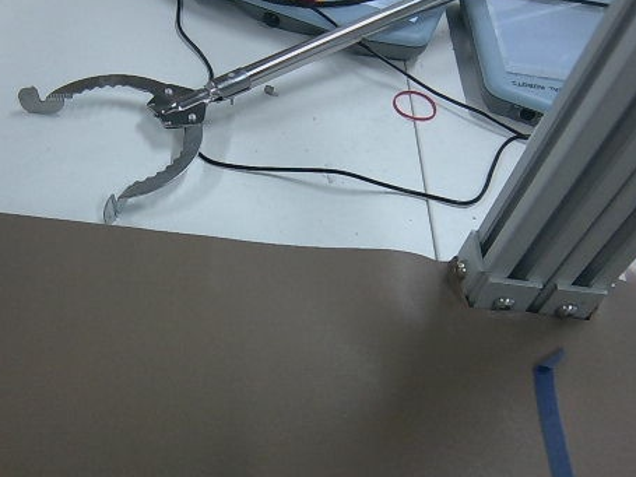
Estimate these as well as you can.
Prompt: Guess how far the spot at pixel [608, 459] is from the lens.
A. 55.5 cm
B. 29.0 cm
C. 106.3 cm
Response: B. 29.0 cm

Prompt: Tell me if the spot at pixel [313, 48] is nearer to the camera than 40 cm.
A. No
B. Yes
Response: A. No

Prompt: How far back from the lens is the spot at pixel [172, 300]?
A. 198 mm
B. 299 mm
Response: B. 299 mm

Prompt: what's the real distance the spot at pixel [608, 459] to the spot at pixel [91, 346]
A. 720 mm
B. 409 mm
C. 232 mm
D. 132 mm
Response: C. 232 mm

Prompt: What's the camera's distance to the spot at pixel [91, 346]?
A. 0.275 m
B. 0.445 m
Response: A. 0.275 m

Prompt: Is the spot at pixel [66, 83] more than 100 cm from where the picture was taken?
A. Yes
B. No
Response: B. No

